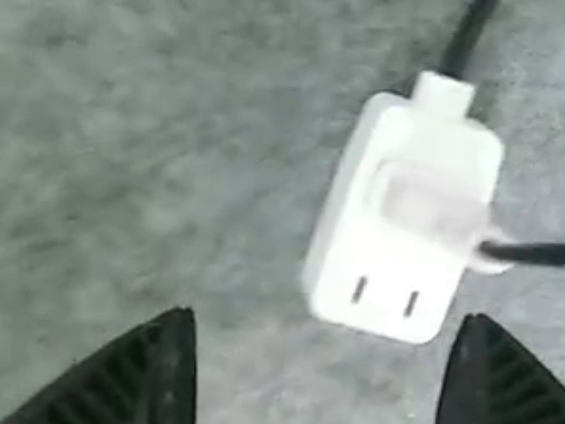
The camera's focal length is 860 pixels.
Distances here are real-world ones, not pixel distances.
Q1. For the log: distance between the spot at pixel column 337, row 2 and the spot at pixel column 92, row 181?
A1. About 6.6 centimeters

Q2. Is the spot at pixel column 250, row 331 more than 8 centimeters from where the picture was taken?
A2. Yes

Q3. What depth does the camera see the spot at pixel column 92, row 181 at?
A3. About 18.8 centimeters

Q4. Estimate how far from the lens the spot at pixel column 305, row 96 is.
A4. About 18.5 centimeters

Q5. What's farther from the viewpoint: the spot at pixel column 299, row 346 or the spot at pixel column 75, row 16?
A5. The spot at pixel column 299, row 346

